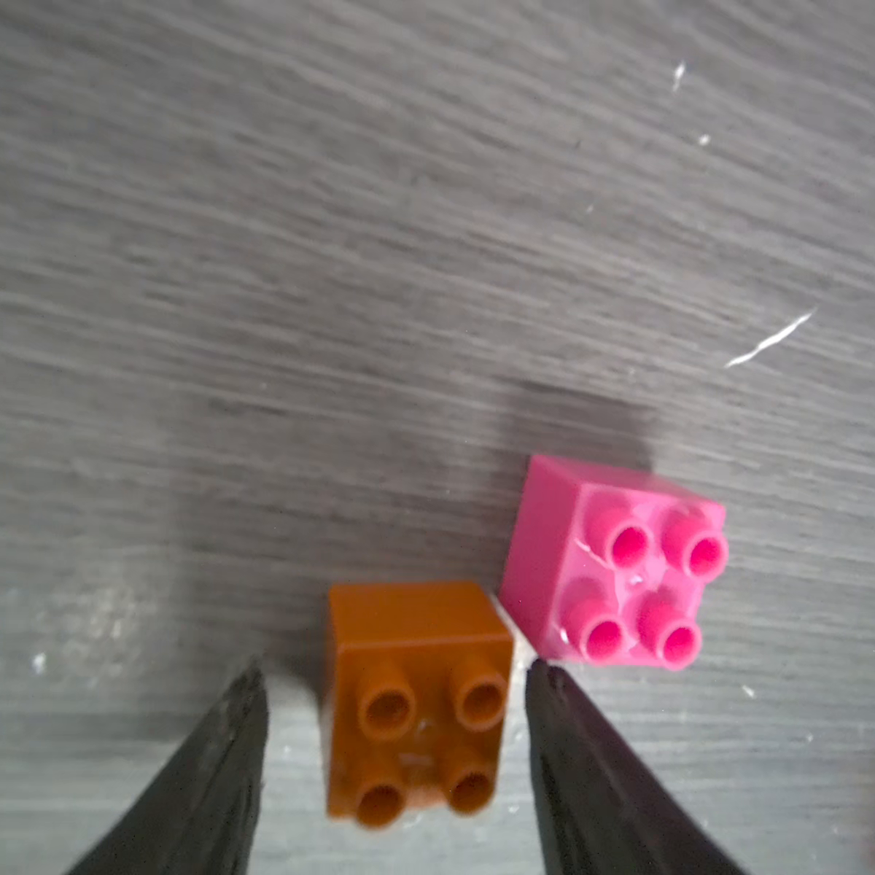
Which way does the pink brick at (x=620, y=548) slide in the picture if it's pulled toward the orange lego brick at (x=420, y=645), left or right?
Left

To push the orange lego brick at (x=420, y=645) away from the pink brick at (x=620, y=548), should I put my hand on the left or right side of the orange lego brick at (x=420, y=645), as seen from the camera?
Right

